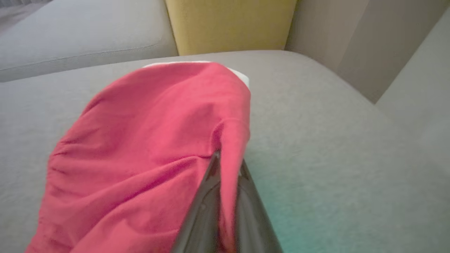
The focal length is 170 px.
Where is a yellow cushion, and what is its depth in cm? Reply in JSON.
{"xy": [229, 25], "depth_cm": 40.7}
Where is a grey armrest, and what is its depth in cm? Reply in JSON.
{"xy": [415, 91], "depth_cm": 44.2}
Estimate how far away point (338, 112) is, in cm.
23.8
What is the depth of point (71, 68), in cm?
41.9
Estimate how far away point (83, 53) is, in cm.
41.8
